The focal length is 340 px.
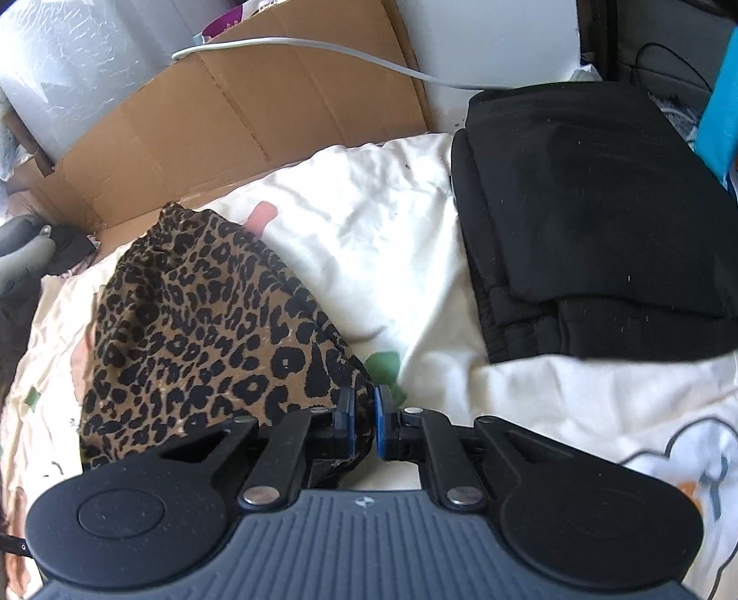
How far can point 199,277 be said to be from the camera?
309 mm

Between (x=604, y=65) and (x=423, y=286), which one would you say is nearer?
(x=423, y=286)

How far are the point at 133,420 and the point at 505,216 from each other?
343 millimetres

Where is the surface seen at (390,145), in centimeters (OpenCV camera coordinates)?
(2.4, -17.5, 36.5)

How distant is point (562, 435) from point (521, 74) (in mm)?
373

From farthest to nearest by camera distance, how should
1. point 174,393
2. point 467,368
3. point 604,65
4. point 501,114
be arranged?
point 604,65 → point 501,114 → point 174,393 → point 467,368

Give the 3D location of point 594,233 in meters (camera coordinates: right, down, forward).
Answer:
(0.147, -0.044, 0.188)

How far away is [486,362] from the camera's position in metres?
0.209

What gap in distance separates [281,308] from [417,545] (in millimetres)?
209

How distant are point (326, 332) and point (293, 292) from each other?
0.155 ft

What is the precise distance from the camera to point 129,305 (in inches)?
12.00

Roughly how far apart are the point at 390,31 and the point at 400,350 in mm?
319

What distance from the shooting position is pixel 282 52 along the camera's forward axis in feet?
1.025

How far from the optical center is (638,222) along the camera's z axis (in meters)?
0.181

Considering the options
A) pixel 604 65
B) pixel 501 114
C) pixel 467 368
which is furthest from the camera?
pixel 604 65

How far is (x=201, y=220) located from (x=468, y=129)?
0.300 meters

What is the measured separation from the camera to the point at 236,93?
0.367 m

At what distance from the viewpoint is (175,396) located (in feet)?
0.768

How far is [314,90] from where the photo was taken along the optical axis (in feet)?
1.179

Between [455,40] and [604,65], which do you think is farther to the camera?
[604,65]

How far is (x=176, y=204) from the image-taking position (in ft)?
1.276

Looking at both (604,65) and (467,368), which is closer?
(467,368)

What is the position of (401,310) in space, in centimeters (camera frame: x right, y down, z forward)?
(2.3, 0.7, 24.2)
